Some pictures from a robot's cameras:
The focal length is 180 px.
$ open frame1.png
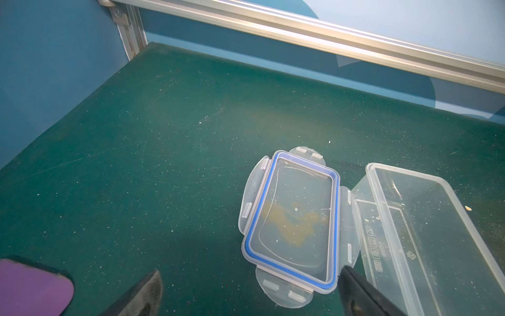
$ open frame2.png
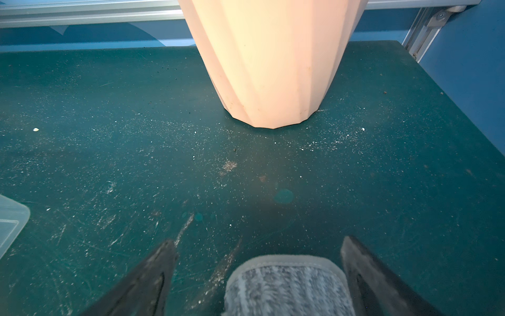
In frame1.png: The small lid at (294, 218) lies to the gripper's right.
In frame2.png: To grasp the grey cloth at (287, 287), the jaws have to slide right.
